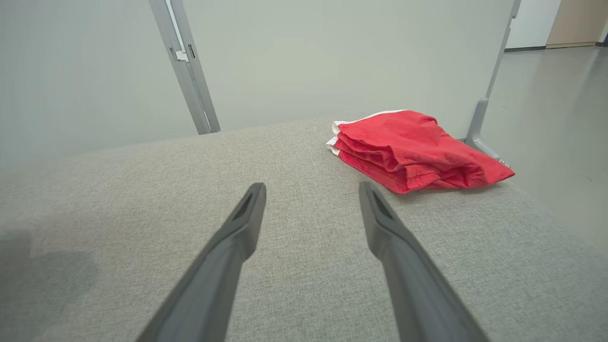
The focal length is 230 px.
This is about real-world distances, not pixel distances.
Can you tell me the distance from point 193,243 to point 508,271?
0.921 ft

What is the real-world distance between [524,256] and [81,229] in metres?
0.444

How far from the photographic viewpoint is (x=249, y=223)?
0.084m

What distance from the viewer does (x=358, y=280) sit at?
0.191 metres

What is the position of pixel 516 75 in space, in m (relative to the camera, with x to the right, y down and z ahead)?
(2.042, -0.920, 2.193)

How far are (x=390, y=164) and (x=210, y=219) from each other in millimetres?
201

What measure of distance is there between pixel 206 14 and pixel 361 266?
700mm

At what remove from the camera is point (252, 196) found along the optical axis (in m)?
0.097

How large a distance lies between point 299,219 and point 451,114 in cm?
86.6

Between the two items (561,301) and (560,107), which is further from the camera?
(560,107)

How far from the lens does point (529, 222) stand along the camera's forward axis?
23.1 centimetres

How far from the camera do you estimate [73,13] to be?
541 millimetres

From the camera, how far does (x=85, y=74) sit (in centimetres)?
62.2

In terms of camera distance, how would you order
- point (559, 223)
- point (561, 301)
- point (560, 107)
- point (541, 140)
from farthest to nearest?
point (560, 107) → point (541, 140) → point (559, 223) → point (561, 301)

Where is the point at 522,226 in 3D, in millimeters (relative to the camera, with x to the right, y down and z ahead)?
(216, 55, 227)

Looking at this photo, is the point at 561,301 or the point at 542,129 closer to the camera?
the point at 561,301

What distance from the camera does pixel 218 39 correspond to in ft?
2.083

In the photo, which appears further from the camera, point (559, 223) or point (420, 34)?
point (420, 34)

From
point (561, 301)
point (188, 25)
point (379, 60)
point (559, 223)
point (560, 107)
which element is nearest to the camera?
point (561, 301)

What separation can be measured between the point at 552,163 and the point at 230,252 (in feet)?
5.539

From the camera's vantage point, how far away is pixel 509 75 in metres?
2.213

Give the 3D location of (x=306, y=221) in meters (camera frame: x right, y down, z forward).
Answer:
(0.002, 0.052, 0.241)

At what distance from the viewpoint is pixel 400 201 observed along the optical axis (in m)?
0.257
